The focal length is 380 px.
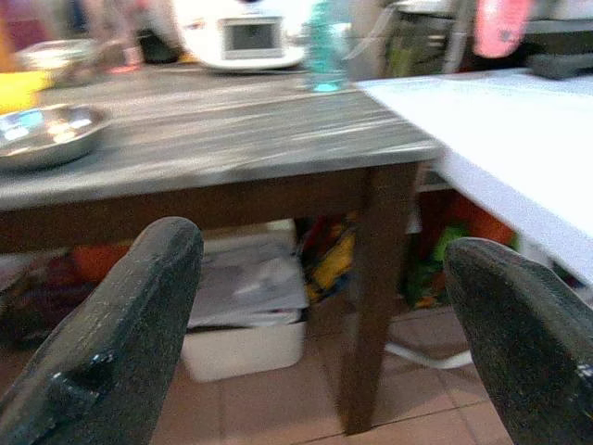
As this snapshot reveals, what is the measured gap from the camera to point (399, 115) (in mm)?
515

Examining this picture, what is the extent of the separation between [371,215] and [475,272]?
41.2cm

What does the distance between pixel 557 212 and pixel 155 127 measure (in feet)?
1.532

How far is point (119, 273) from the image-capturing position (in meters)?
0.072

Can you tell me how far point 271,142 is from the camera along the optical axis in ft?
1.462

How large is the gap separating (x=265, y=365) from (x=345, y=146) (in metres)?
0.716

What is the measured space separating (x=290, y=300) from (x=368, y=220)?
1.334ft

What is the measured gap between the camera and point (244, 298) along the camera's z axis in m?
0.865

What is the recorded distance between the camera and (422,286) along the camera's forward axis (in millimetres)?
1051

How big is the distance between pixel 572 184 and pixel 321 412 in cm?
75.9

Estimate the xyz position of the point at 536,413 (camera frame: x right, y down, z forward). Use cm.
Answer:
(4.2, 3.4, 6.7)

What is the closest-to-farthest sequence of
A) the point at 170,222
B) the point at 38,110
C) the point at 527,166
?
1. the point at 170,222
2. the point at 527,166
3. the point at 38,110

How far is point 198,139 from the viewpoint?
45.9cm

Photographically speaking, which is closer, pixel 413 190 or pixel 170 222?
pixel 170 222

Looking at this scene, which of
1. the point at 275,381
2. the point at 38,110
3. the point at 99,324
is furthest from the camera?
the point at 275,381

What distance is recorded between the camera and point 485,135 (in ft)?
1.470

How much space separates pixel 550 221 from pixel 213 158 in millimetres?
331

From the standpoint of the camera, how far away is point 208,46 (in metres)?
0.712

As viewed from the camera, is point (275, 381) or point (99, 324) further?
point (275, 381)

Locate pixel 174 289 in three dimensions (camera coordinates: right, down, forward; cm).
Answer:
(-2.6, 1.4, 7.9)

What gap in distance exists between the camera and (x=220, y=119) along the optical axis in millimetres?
520

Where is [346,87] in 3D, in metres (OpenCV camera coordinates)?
(0.078, -0.229, 0.642)

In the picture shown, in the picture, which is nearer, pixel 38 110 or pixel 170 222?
pixel 170 222
